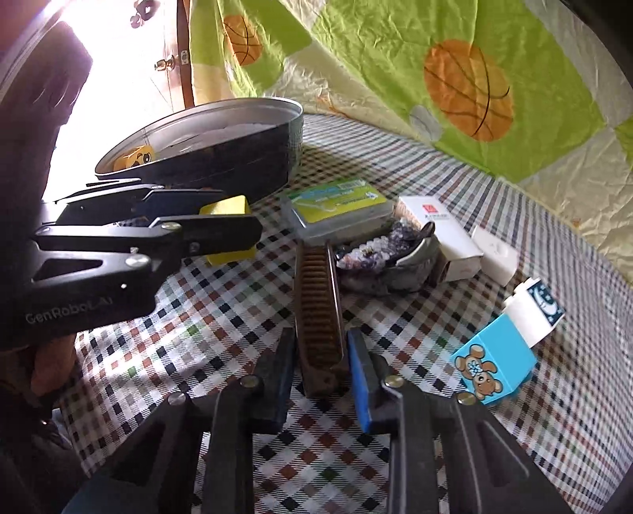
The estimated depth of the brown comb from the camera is 12.6cm.
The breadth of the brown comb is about 2.3cm.
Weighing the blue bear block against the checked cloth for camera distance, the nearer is the blue bear block.
